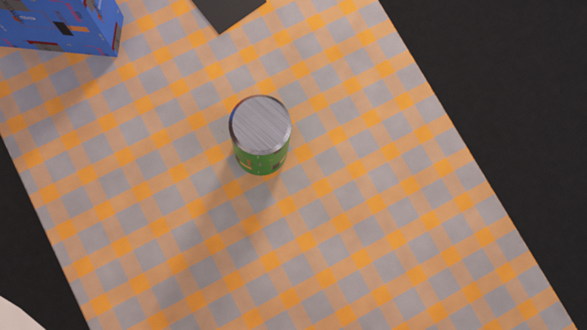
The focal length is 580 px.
Estimate depth: pixel (x=292, y=143). No need to be exact. 72 cm
Estimate depth: the can near (x=260, y=133). No need to be exact. 60 cm
Estimate depth: pixel (x=432, y=285). No need to be exact. 70 cm
Estimate depth: pixel (x=415, y=321). No need to be exact. 69 cm
Estimate depth: pixel (x=257, y=98). No need to be exact. 61 cm
